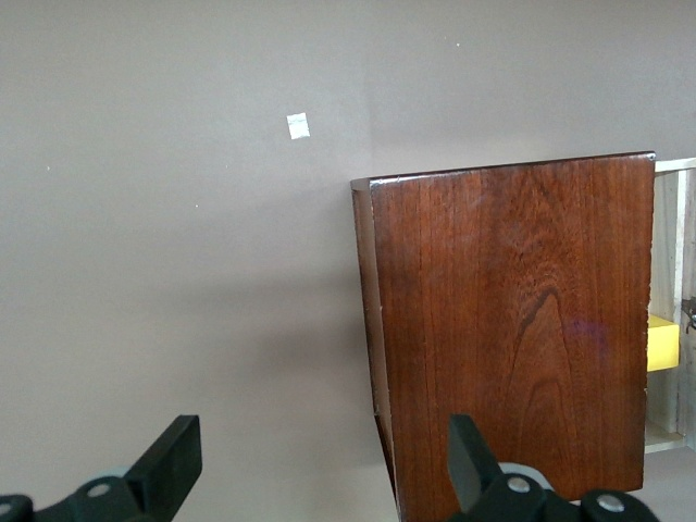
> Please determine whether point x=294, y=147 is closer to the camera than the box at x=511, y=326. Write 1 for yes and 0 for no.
0
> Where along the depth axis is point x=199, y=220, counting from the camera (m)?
0.548 meters
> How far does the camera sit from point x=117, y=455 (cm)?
59.6 centimeters
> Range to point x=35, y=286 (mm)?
546 millimeters
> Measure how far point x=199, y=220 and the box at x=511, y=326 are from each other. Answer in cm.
39.8 centimeters
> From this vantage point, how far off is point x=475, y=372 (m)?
0.389 meters
